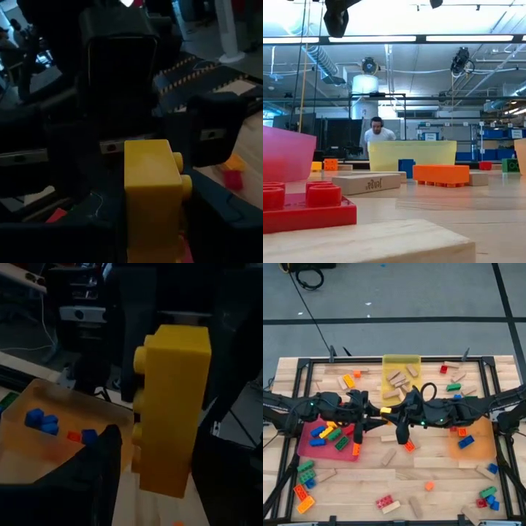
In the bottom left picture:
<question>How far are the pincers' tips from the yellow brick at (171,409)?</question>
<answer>About 31 mm</answer>
